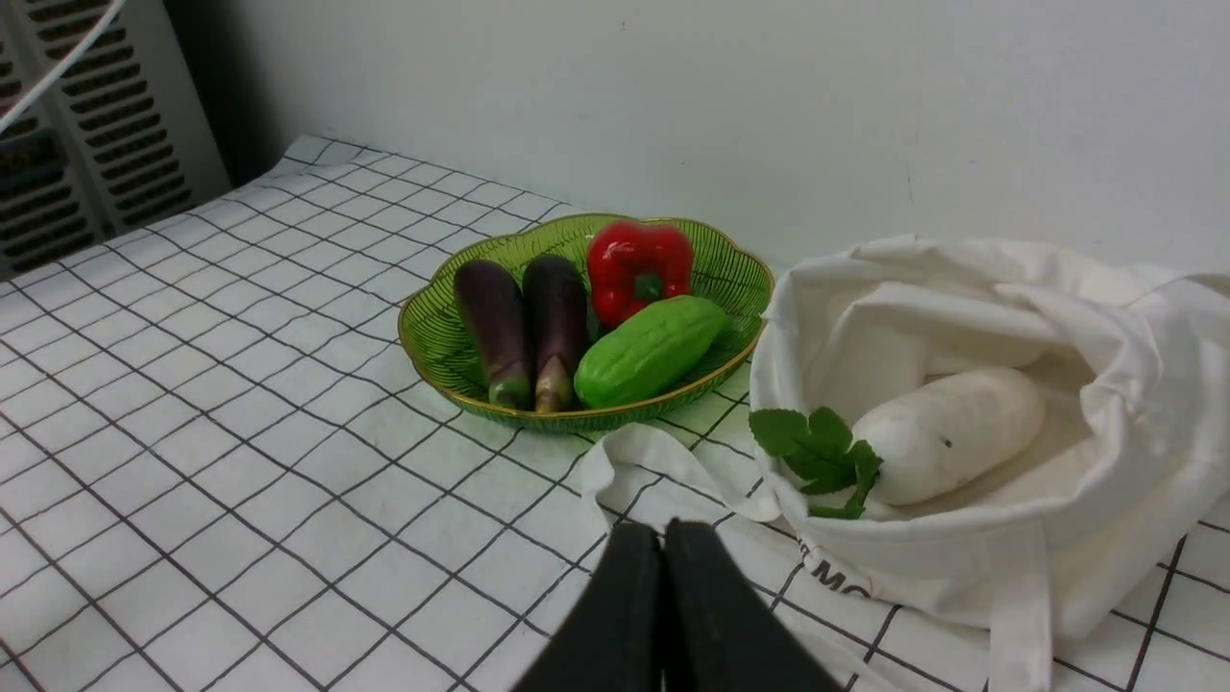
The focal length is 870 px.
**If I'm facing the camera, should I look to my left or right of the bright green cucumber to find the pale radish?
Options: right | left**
left

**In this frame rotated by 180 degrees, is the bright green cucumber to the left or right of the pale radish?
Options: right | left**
right

